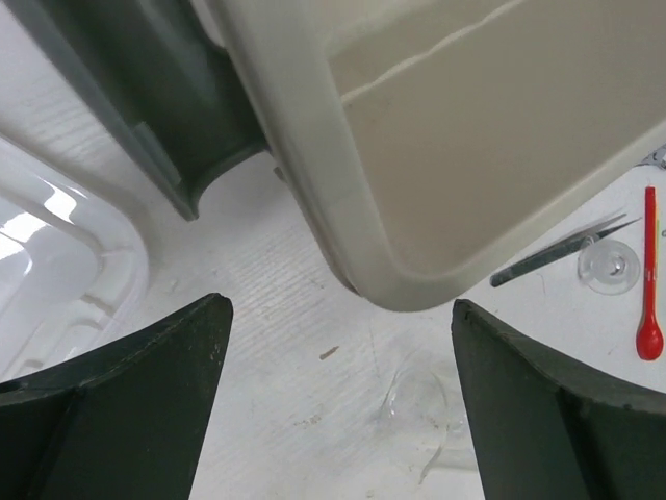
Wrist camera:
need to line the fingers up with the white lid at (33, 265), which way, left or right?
left
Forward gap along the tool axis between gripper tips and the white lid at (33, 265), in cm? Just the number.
3.4
